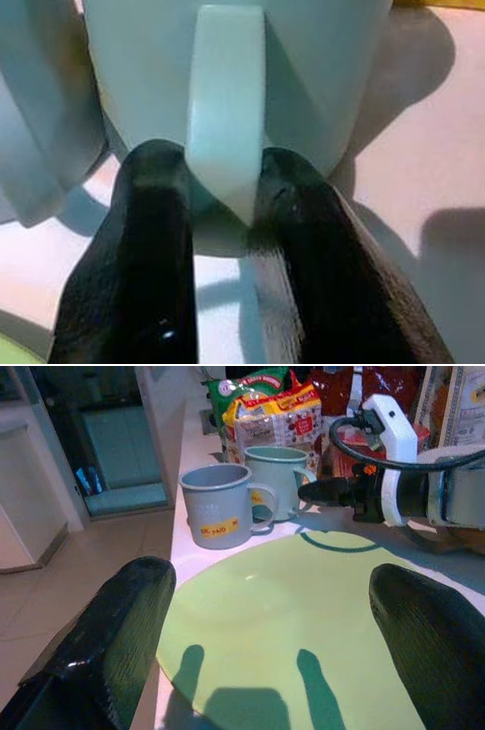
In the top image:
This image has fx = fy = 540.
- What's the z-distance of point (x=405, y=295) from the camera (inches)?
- 2.8 inches
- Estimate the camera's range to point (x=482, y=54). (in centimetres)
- 19.1 centimetres
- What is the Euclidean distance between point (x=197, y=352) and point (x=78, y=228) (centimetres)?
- 10.2 centimetres
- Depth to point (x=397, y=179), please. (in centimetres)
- 15.8 centimetres
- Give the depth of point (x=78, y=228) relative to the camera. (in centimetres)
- 15.6 centimetres
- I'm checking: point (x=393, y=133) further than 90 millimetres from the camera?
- Yes
